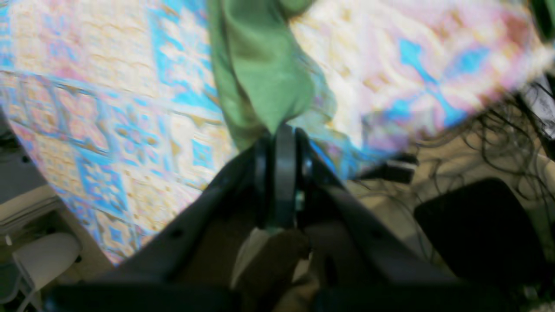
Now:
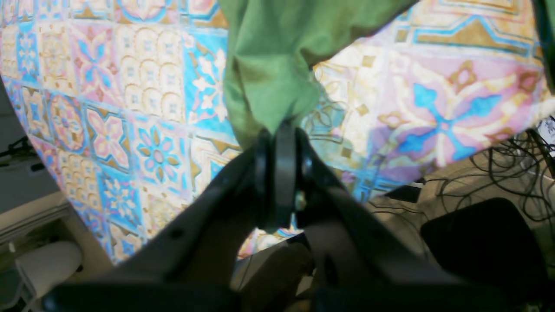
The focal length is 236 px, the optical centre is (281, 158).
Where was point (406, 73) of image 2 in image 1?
[387, 26]
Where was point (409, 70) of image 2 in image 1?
[391, 21]
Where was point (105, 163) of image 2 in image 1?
[83, 146]
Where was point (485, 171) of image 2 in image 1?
[478, 151]
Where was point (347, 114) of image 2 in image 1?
[327, 78]
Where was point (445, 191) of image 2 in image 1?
[438, 172]
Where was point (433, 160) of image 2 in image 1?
[423, 127]
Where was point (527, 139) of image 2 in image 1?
[520, 116]
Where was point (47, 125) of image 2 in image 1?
[24, 108]
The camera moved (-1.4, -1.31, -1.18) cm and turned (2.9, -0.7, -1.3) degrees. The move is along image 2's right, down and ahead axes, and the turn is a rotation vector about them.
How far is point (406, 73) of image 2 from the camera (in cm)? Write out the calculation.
Same point in image 1: (387, 26)
Lens distortion: small
Corrected for the turn = (387, 26) rotated by (-2.9, 0.7, 1.3) degrees = (390, 43)
Disparity in y = 43 - 73 = -30 px
Pixels from centre = 43 - 158 = -115 px
Depth = (focal length * move down - pixels from centre * move ahead) / disparity = (236 * (-1.31) - (-115) * (-1.18)) / (-30) = (-309.16 - 135.7) / (-30) = -444.86 / (-30) = 14.8 cm
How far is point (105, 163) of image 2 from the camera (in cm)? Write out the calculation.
Same point in image 1: (83, 146)
Lens distortion: small
Corrected for the turn = (83, 146) rotated by (-2.9, 0.7, 1.3) degrees = (88, 154)
Disparity in x = 88 - 105 = -17 px
Pixels from centre = 88 - 281 = -193 px
Depth = (focal length * move right - pixels from centre * move ahead) / disparity = (236 * (-1.4) - (-193) * (-1.18)) / (-17) = (-330.4 - 227.74) / (-17) = -558.14 / (-17) = 32.8 cm
